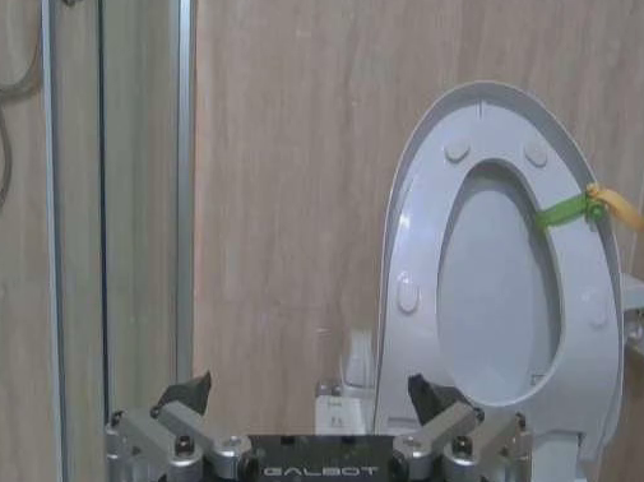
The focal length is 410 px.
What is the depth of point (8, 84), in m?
0.98
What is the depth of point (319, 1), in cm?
93.9
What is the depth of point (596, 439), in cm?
66.4
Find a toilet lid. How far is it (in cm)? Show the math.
Location: (501, 310)
Opposite edges: (384, 259), (619, 274)
Size in pixels = sqrt((619 - 384)^2 + (274 - 259)^2) = 235 px
Physical size ≈ 37.3 cm
Distance from the camera = focal length * physical size / size in pixels = 410 * 37.3 / 235 = 65.1 cm
